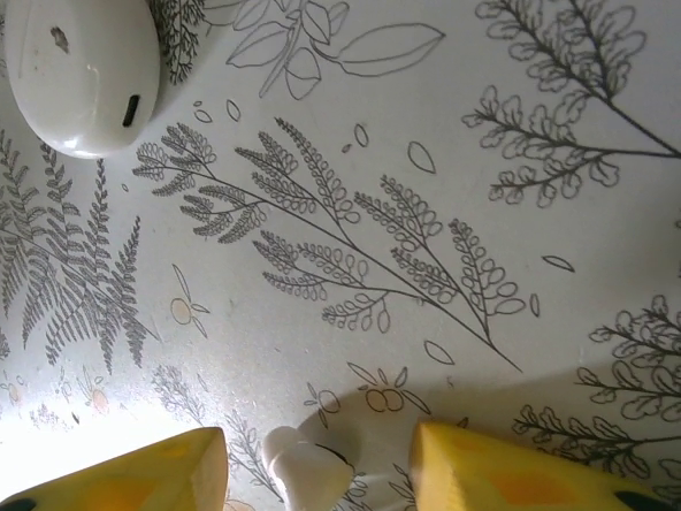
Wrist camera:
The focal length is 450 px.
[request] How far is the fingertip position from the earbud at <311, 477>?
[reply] 1.0 cm from the fingertips.
